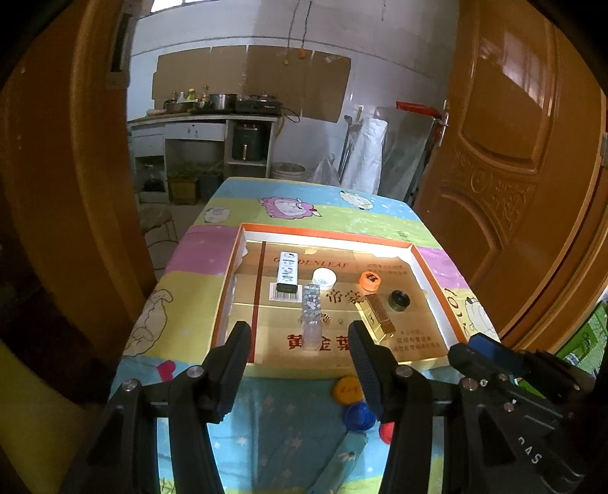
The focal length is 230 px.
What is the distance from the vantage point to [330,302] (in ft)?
0.948

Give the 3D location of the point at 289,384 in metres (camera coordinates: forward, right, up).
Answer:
(0.205, -0.012, -0.115)

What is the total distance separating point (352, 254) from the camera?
38.2 cm

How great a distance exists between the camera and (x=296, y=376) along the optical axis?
0.679 feet

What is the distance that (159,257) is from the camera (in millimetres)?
1189

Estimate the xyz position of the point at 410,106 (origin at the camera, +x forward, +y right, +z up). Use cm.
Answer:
(119.8, 75.2, 109.4)

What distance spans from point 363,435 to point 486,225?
749mm

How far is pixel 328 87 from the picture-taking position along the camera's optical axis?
1.559m

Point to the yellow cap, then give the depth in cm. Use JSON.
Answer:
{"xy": [347, 388], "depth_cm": 19.6}

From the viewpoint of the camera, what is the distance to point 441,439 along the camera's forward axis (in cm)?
16.1

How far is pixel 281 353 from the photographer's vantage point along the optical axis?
0.755 feet

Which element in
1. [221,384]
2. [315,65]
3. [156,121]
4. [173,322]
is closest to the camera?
[221,384]

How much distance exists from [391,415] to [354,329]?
0.050 metres

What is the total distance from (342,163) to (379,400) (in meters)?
1.970

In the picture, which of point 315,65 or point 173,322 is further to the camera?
point 315,65

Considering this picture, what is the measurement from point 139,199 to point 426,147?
2203 mm

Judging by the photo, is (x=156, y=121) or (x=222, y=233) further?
(x=156, y=121)

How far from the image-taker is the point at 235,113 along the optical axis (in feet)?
4.289
